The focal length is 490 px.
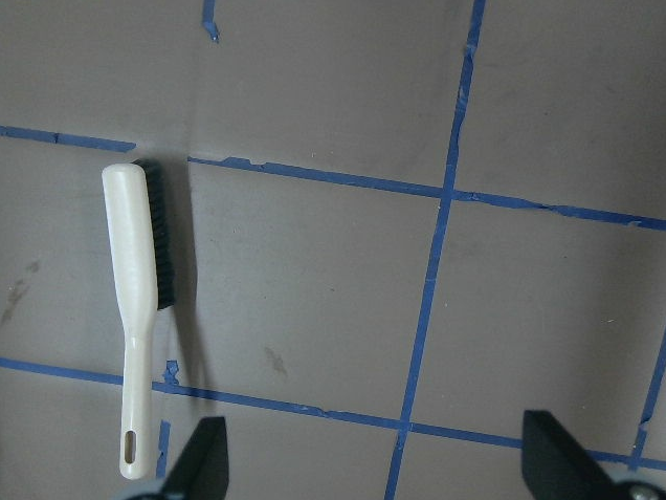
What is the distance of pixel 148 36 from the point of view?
45.3 centimetres

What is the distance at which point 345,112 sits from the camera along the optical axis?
1.493 ft

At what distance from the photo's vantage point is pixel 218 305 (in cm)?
49.2

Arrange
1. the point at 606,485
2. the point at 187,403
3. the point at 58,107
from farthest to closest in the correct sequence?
the point at 187,403, the point at 58,107, the point at 606,485

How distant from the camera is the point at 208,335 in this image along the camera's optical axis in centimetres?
49.7

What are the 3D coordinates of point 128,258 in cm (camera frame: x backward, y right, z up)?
(-43.3, -18.2, -0.7)

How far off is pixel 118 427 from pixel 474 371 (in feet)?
1.237

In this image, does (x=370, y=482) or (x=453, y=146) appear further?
(x=370, y=482)

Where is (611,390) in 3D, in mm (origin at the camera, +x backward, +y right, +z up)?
(-485, 278, -141)

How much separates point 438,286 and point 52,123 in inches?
15.98

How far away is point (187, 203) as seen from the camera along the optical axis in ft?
1.564

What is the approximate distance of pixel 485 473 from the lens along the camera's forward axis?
0.505 metres

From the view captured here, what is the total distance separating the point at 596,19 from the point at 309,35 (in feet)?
0.845

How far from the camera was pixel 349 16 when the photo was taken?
1.448 feet

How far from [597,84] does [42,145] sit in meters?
0.527

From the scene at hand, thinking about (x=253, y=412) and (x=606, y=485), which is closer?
(x=606, y=485)

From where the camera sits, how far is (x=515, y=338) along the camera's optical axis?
1.579ft

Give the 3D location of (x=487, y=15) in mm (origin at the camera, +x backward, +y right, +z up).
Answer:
(-436, 139, 211)

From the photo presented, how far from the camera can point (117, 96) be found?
0.463m

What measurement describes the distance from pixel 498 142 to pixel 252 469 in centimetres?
41.5

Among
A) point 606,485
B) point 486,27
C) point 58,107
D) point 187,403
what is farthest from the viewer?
point 187,403

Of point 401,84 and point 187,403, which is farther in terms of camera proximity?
point 187,403

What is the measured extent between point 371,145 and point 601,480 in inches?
15.01
